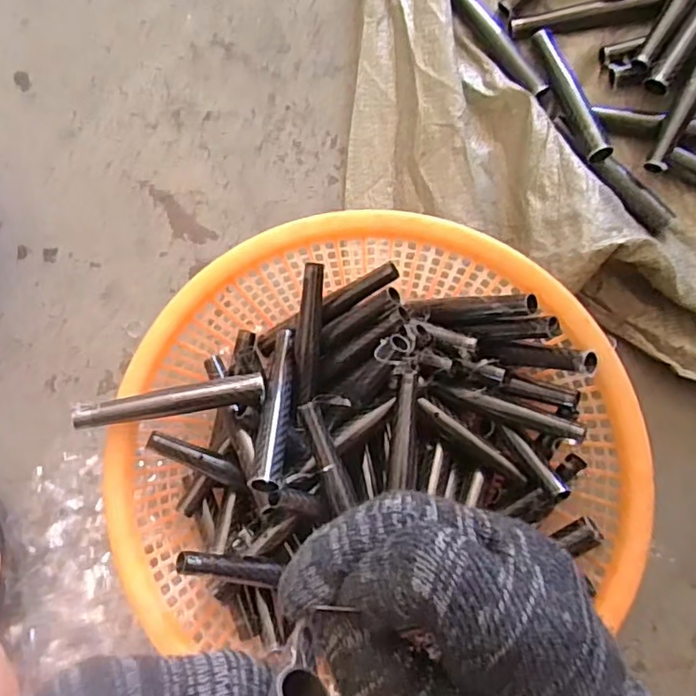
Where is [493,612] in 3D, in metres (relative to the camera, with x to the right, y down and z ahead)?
(0.038, 0.070, 0.159)

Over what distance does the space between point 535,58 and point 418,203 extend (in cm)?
18.6

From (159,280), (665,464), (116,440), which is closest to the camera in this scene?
(116,440)

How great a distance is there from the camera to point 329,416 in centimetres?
52.6

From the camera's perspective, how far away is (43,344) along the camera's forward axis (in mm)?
598

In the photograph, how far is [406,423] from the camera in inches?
19.05

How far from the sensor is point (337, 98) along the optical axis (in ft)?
1.996

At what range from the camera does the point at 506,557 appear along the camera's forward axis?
173 mm

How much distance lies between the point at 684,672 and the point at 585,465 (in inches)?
9.03

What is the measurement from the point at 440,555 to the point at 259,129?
1.781ft

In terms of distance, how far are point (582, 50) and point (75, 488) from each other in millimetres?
650

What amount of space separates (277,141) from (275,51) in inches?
3.94

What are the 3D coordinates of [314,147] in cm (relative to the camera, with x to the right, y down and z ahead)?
(-3.5, -20.5, 60.6)

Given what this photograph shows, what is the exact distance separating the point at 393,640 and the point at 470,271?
352 mm

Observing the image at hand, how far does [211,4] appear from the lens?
626mm

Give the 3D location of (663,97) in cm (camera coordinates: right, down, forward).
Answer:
(29.3, -23.3, 56.7)

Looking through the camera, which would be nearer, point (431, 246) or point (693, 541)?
point (431, 246)

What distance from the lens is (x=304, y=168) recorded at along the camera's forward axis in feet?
1.988

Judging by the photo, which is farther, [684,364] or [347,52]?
[347,52]

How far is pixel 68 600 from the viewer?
0.537 metres

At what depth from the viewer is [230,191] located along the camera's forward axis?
1.986ft

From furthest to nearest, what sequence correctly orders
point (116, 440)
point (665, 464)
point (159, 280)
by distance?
point (159, 280) > point (665, 464) > point (116, 440)

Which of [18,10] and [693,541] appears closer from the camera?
[693,541]
